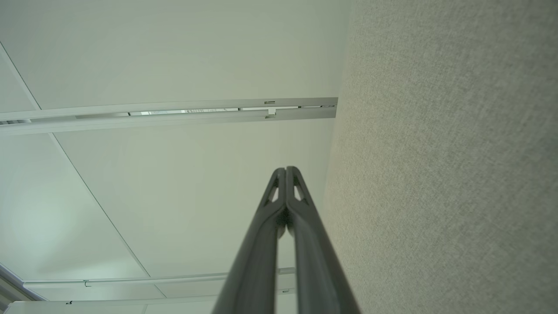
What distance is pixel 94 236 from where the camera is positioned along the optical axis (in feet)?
2.95

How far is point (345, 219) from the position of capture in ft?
1.12

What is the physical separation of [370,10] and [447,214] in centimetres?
23.7

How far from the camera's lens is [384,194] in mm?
227

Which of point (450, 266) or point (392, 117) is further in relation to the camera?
point (392, 117)

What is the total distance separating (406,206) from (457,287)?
67 millimetres

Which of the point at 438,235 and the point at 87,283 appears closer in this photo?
the point at 438,235

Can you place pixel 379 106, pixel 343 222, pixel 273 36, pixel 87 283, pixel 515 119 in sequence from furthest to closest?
pixel 87 283 → pixel 273 36 → pixel 343 222 → pixel 379 106 → pixel 515 119

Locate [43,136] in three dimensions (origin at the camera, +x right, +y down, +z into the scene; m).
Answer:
(-0.758, -0.064, 0.654)

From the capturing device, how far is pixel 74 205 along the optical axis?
800mm

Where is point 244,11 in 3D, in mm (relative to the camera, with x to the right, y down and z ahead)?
(-92, -393, 576)

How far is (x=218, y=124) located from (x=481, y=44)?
0.70 meters

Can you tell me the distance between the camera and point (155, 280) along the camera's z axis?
3.885ft

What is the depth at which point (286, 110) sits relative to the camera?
0.74 metres

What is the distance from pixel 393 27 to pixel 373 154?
5.09 inches

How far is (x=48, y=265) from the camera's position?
1.00 metres

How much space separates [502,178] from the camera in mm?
112

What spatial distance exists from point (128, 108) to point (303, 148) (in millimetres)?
606

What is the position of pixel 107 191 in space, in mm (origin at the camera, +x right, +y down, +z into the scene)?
(-673, 137, 825)

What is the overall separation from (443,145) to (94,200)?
42.01 inches

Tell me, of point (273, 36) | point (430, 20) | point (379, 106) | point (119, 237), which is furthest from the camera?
point (119, 237)

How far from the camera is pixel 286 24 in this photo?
0.60 meters
